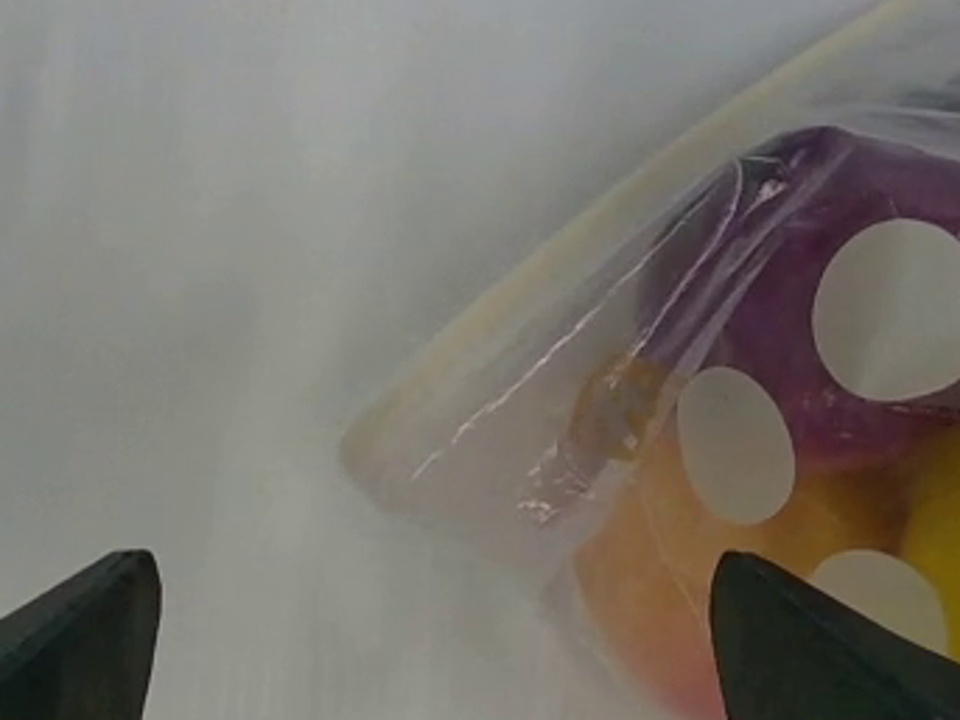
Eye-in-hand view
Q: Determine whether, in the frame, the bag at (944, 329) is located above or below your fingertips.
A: above
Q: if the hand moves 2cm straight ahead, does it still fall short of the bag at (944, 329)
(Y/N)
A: Y
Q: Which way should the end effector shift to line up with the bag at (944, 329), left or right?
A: right
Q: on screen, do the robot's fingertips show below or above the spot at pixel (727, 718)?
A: above
